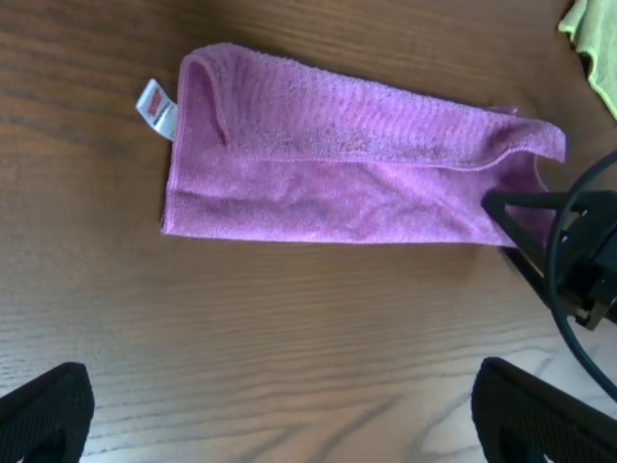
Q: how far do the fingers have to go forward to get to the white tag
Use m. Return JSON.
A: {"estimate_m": 0.181}
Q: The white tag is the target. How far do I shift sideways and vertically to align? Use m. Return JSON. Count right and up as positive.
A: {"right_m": -0.068, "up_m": 0.028}
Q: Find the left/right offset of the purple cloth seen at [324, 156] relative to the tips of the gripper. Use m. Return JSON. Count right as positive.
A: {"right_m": 0.033}
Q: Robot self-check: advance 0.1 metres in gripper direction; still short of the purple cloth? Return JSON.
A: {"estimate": true}
